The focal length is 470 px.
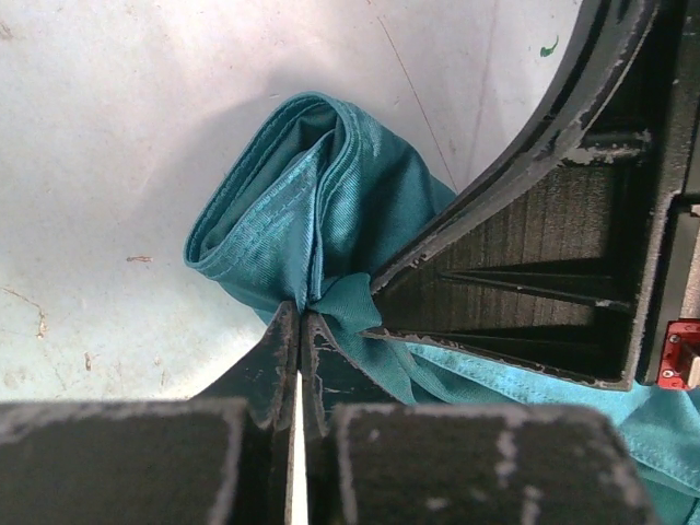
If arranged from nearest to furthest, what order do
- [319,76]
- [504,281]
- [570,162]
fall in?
[570,162] → [504,281] → [319,76]

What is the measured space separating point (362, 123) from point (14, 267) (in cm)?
11.7

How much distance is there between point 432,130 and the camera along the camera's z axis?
189 millimetres

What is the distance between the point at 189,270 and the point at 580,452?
143 millimetres

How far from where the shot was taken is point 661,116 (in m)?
0.104

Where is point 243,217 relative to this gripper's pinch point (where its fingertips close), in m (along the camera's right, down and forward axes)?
(-0.016, -0.032, -0.013)

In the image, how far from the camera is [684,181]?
108 millimetres

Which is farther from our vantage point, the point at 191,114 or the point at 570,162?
the point at 191,114

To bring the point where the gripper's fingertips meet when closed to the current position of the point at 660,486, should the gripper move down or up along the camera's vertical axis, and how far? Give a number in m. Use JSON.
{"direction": "down", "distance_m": 0.083}

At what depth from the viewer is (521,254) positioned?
0.428 feet

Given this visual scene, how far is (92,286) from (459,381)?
13.9 cm

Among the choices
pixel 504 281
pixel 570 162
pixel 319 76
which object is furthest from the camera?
pixel 319 76

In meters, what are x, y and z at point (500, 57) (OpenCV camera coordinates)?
(0.061, -0.084, 0.199)

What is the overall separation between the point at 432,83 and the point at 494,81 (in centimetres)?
3.0

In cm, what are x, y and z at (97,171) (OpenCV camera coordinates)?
(-8.1, -2.9, 14.3)

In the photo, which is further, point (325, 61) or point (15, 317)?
point (325, 61)

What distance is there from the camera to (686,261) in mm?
114

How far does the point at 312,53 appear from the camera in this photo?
167 millimetres

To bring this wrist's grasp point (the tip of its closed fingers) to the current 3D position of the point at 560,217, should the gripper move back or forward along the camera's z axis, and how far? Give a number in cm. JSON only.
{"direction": "back", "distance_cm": 2.6}

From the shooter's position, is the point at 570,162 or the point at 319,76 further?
the point at 319,76

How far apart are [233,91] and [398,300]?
0.090m

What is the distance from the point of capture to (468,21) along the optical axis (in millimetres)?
192

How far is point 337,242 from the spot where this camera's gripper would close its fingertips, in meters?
0.027

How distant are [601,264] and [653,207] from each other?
1.9 cm

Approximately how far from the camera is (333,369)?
94mm

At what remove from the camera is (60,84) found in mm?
136

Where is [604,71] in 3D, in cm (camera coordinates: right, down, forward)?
(5.4, -4.1, 10.6)
